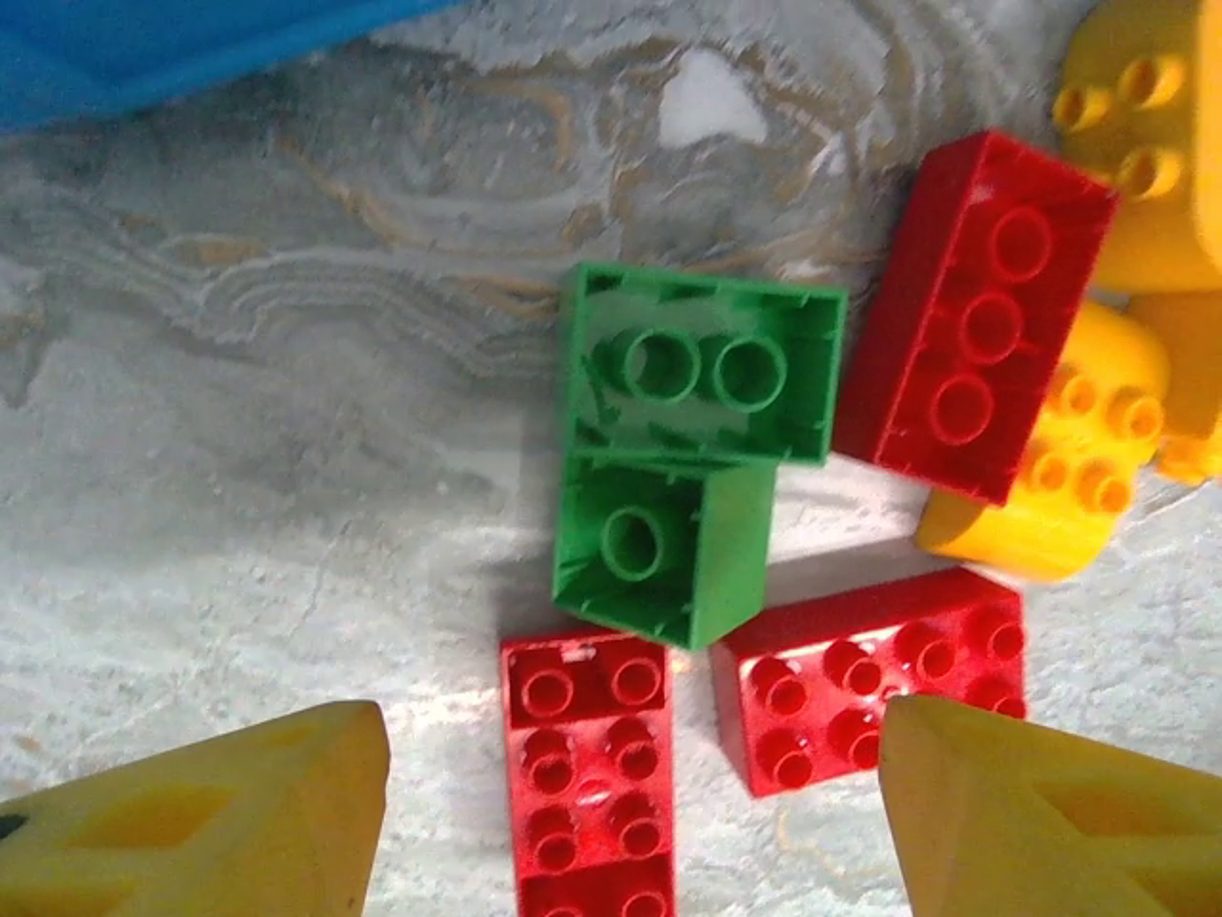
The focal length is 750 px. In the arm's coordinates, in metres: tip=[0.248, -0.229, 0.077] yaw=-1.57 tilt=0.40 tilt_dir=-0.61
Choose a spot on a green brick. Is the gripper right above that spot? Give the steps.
Green brick: at (659, 543)
Where the gripper would land: (571, 618)
Gap right in the image ≈ 0.015 m
Gap up in the image ≈ 0.015 m
Image right, in the arm's axes = (cos(yaw), sin(yaw)) = (cos(-1.57), sin(-1.57)) = (0.001, -1.000)
Image up, in the arm's axes = (-sin(yaw), cos(yaw)) = (1.000, 0.001)
Move = gap right × image right + gap up × image up = 0.015 × (0.001, -1.000) + 0.015 × (1.000, 0.001) = (0.015, -0.015) m
Target = tip + move = (0.248, -0.229) + (0.015, -0.015) = (0.263, -0.244) m
Length of the move = √(0.015² + (-0.015)²) = 0.021 m
Lined up (within 0.02 m)? 0.021 ≥ 0.02, so no
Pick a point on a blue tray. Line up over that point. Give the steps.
Blue tray: at (79, 58)
Where the gripper would land: (571, 618)
Gap right in the image ≈ -0.063 m
Gap up in the image ≈ 0.084 m
Image right, in the arm's axes = (cos(yaw), sin(yaw)) = (cos(-1.57), sin(-1.57)) = (0.001, -1.000)
Image up, in the arm's axes = (-sin(yaw), cos(yaw)) = (1.000, 0.001)
Move = gap right × image right + gap up × image up = -0.063 × (0.001, -1.000) + 0.084 × (1.000, 0.001) = (0.084, 0.063) m
Target = tip + move = (0.248, -0.229) + (0.084, 0.063) = (0.332, -0.166) m
Length of the move = √(0.084² + 0.063²) = 0.105 m
Lined up to begin with (within 0.02 m)? 0.105 ≥ 0.02, so no
